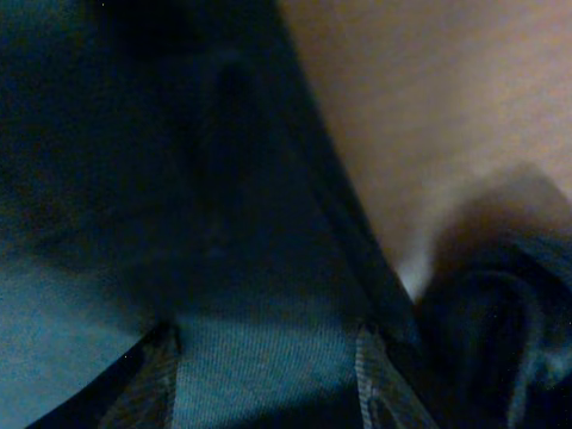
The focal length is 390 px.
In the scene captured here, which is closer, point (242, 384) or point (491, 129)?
point (491, 129)

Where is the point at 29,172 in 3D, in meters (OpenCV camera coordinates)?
(-0.052, -0.009, 0.075)

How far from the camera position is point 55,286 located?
3.35 inches

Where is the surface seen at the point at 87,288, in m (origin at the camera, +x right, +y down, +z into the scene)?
(-0.046, 0.017, 0.086)

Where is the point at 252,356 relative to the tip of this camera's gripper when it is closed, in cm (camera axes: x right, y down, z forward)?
(-0.3, 0.1, 0.1)

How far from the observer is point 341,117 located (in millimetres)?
76

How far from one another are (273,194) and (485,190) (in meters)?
0.045

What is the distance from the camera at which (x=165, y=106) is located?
0.239ft

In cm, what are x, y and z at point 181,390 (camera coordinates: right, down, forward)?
(-2.7, 4.6, 10.0)

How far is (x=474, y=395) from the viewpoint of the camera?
91 millimetres

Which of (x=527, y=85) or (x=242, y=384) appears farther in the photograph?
(x=242, y=384)

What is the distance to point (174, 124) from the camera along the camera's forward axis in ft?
0.244

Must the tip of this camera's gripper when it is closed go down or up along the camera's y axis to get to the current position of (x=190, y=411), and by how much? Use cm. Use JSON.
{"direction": "down", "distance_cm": 1.9}

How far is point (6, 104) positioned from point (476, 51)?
0.088 meters

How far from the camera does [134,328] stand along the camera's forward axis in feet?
0.299

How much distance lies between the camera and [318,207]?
0.269 feet

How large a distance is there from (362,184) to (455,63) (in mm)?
28

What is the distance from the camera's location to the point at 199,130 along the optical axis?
0.075 m

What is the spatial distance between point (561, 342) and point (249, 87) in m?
0.087

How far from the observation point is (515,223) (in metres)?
0.088

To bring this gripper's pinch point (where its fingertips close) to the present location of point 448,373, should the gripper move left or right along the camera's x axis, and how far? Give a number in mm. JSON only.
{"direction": "right", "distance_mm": 43}

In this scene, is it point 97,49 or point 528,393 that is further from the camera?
point 528,393

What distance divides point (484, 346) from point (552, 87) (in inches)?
2.23

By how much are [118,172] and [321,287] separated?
50mm

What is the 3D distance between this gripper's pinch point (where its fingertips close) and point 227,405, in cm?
2.1
